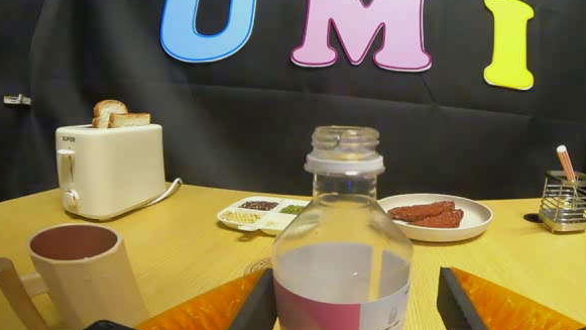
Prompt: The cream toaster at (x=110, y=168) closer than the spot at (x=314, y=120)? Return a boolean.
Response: True

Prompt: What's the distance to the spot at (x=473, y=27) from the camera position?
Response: 67.3cm

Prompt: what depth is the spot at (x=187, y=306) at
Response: 11.8cm

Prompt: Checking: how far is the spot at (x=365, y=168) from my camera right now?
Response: 12.7cm

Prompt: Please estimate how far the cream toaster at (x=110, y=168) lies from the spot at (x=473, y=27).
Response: 87.0cm

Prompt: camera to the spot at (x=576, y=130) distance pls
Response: 65.8cm

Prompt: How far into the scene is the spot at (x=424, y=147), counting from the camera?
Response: 73.7cm

